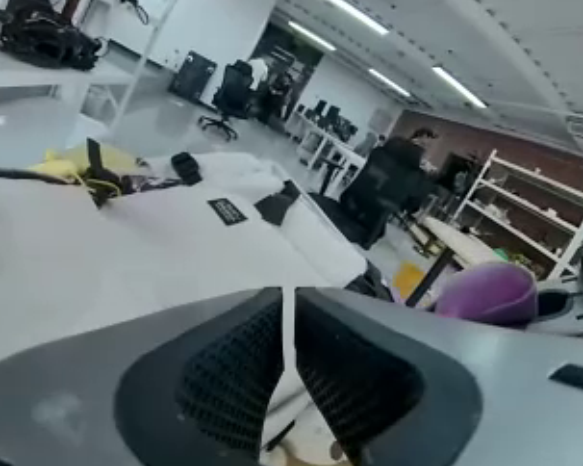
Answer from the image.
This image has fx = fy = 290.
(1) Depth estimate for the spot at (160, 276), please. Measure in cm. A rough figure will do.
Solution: 22 centimeters
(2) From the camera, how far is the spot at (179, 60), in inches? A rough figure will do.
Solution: 171 inches
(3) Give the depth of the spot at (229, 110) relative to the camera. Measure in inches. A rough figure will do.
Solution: 161 inches
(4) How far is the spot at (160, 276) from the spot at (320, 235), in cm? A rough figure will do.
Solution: 21 centimeters
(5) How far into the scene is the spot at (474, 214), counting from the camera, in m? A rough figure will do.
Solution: 4.48 meters
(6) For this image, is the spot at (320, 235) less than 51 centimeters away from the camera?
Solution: Yes
